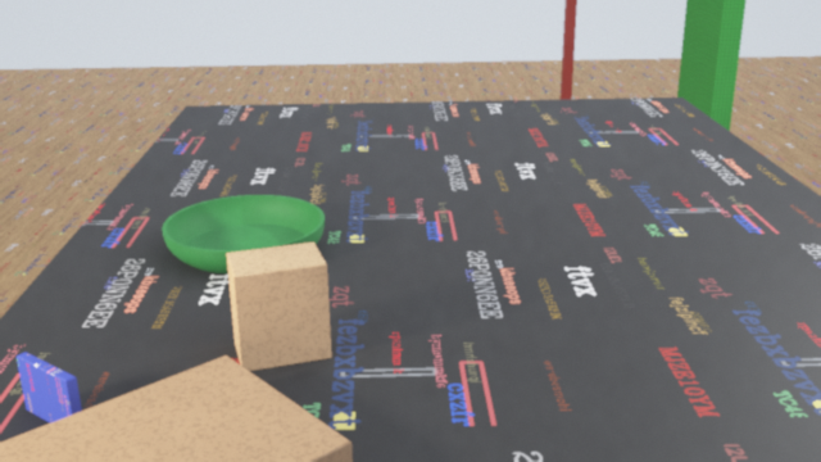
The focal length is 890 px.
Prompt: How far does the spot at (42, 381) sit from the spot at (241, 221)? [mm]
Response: About 336 millimetres.

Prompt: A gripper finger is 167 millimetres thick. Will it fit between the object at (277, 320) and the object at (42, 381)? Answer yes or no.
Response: No.

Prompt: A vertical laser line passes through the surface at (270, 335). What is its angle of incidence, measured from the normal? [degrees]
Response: About 90 deg.

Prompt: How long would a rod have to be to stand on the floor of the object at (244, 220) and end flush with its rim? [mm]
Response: About 24 millimetres.

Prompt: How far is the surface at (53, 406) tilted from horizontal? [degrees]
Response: About 90 deg.

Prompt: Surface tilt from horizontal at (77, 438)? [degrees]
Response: About 0 deg.

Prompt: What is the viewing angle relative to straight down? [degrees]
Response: About 69 deg.

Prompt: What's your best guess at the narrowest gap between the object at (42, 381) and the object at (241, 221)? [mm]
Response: About 198 millimetres.

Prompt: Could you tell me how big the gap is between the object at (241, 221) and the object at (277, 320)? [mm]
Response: About 104 millimetres.

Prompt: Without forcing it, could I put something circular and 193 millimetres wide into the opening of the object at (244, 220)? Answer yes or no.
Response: No.

